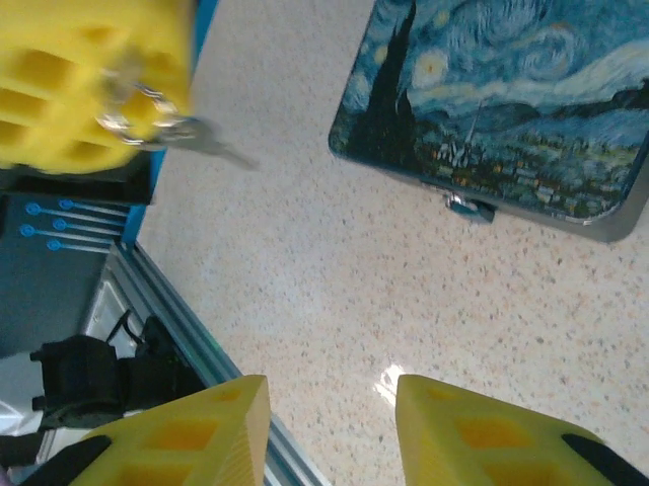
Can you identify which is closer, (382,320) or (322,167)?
(382,320)

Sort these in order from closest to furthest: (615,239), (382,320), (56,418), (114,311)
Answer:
1. (615,239)
2. (382,320)
3. (56,418)
4. (114,311)

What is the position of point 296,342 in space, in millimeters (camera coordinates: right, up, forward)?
(-27, -88, 366)

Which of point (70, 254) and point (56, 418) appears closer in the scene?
point (56, 418)

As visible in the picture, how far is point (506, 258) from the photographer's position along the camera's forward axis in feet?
0.833

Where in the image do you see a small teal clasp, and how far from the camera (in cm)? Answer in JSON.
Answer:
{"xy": [470, 209], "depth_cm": 24.3}

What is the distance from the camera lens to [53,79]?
76mm

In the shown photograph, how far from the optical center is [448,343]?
0.272m

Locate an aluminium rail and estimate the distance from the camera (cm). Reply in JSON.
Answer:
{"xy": [173, 304], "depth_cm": 52.2}

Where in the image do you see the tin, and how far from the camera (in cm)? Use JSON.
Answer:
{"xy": [507, 101], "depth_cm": 19.2}

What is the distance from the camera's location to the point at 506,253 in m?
0.254

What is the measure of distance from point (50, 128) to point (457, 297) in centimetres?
24.6

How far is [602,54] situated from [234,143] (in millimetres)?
389

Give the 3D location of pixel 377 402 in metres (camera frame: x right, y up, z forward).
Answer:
(0.039, -0.118, 0.301)

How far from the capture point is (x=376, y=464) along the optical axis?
29.4 cm

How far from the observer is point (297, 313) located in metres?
0.371

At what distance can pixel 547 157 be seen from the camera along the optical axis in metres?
0.177

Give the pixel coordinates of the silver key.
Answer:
[207, 147]

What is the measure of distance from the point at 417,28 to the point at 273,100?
238 mm

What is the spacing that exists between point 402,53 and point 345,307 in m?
0.196

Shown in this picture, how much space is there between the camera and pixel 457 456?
59 mm
